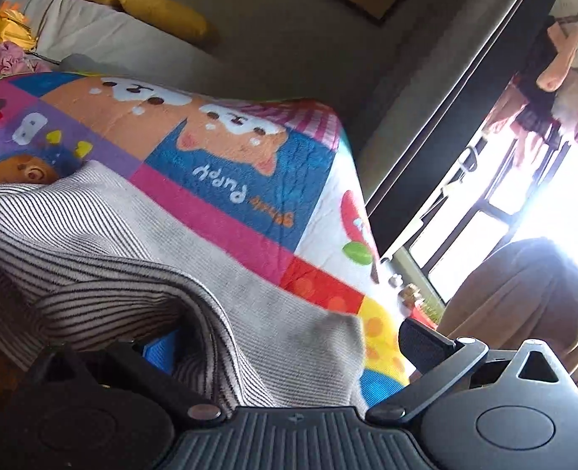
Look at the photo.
Q: how far away is the draped chair located at (523, 298) from the camera in this shot
A: approx. 25.8 in
Q: Is it more than 17 in from the camera to pixel (130, 53)?
A: yes
Q: how much further is pixel (537, 180) than pixel (331, 67) from the cam
A: approx. 34.1 in
Q: Which is further off, pixel (141, 300) or pixel (320, 87)?
A: pixel (320, 87)
